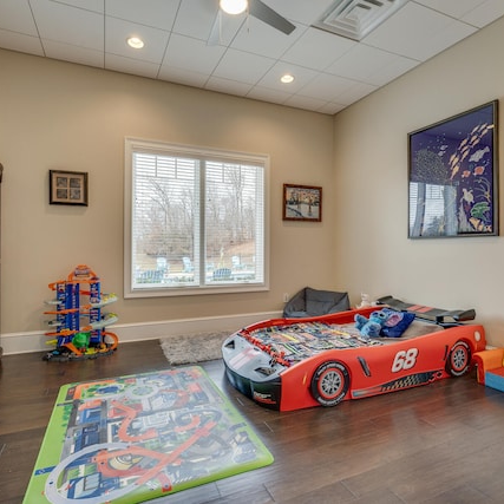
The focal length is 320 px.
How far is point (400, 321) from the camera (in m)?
2.902
